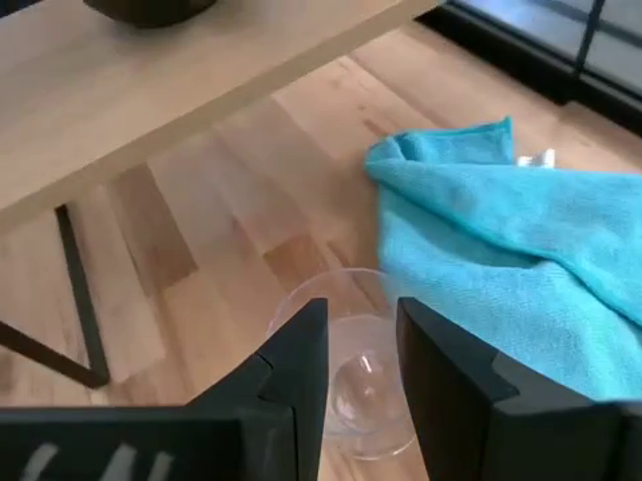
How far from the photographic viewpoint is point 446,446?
0.243 ft

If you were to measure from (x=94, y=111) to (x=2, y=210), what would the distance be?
0.061 metres

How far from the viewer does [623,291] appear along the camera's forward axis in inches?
9.08

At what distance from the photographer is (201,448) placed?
35 millimetres

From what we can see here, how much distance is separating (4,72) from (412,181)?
0.257 m

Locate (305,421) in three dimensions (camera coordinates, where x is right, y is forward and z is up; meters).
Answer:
(-0.002, 0.067, -0.028)

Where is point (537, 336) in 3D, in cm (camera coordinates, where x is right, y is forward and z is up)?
(11.3, 22.3, -5.0)

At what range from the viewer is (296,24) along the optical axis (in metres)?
0.213

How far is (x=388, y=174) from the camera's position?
12.16 inches

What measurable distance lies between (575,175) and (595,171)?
3.8cm

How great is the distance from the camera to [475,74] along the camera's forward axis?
0.388m

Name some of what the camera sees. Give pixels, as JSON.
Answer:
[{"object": "small clear glass cup", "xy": [351, 361]}]

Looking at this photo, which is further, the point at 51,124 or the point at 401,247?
the point at 401,247

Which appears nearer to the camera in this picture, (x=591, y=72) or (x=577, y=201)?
(x=577, y=201)

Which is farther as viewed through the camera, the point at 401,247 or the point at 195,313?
the point at 195,313

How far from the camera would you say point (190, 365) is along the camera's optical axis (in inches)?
11.14

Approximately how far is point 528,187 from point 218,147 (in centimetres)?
26.4

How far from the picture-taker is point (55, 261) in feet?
1.180
